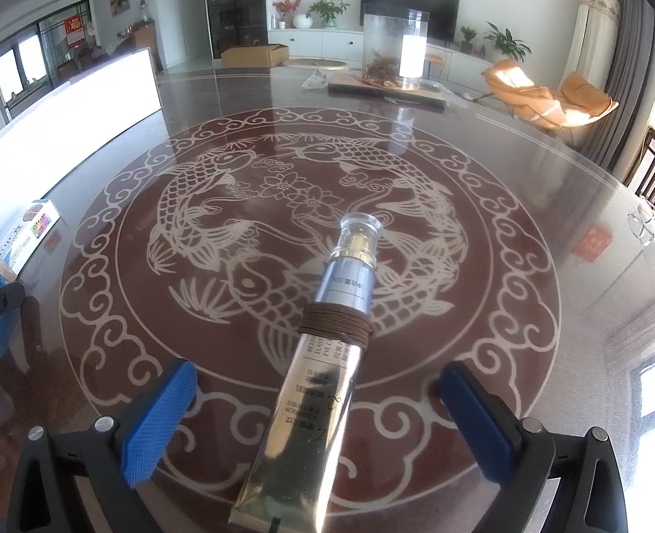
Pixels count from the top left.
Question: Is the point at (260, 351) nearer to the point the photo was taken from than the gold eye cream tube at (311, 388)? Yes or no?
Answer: No

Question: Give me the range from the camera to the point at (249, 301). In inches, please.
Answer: Approximately 5.2 inches

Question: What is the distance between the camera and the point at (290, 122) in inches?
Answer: Approximately 10.1 inches

